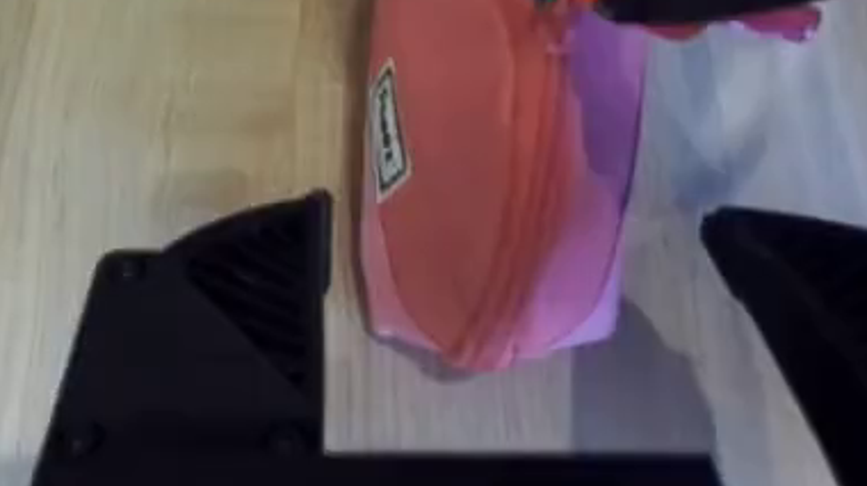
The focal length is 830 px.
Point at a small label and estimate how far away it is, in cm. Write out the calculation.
Position in the image: (384, 122)
Opposite edges: (381, 72), (395, 190)
Span in the image = sqrt((395 - 381)^2 + (190 - 72)^2) = 119 px
True span: about 3.3 cm
Depth = focal length * true span / span in the image = 830 * 3.3 / 119 = 23.0 cm
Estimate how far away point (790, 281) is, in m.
0.169
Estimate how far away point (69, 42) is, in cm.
28.6
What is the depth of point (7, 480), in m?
0.230
